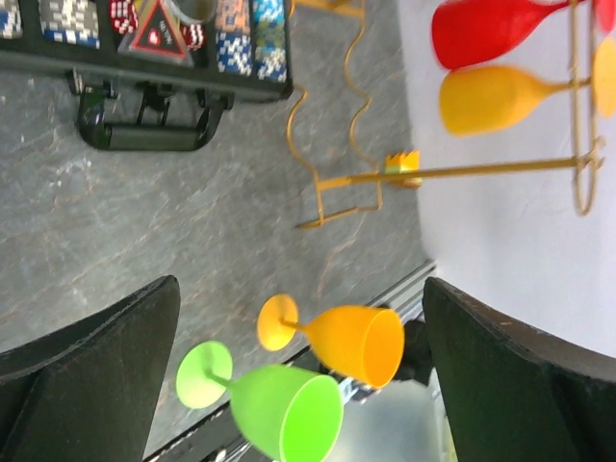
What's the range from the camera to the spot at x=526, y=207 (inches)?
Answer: ~30.1 inches
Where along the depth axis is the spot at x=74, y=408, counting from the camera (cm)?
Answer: ~8.0 centimetres
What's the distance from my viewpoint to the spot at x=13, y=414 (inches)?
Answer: ~2.5 inches
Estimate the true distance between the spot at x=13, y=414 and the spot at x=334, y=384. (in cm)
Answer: ~34.4 centimetres
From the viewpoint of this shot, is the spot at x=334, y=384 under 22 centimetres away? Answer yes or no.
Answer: no
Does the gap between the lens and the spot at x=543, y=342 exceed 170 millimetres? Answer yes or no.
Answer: no
